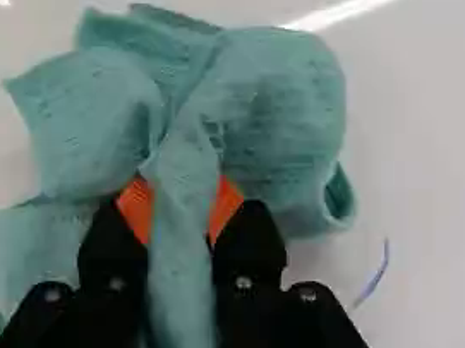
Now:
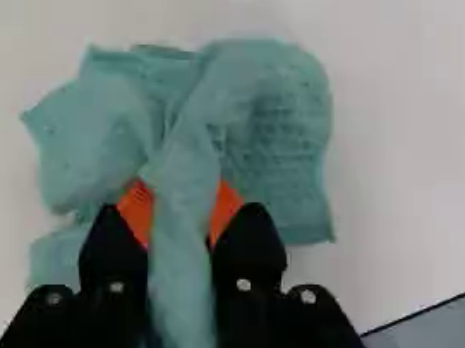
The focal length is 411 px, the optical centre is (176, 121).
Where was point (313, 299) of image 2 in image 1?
on the gripper
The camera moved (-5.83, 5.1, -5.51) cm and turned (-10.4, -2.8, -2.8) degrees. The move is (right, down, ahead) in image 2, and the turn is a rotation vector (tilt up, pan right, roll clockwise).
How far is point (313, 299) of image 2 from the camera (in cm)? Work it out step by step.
Same point in image 1: it moves with the camera, so can't triangulate
Estimated depth ≈ 12.1 cm
